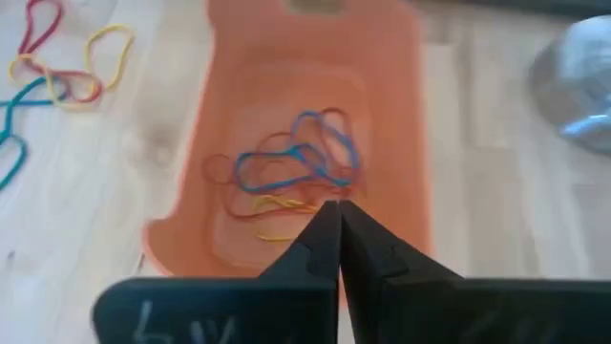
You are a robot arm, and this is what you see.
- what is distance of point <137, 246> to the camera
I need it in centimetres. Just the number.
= 22
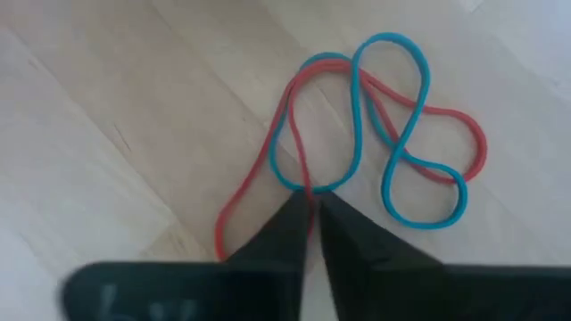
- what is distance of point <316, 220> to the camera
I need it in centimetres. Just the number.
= 10
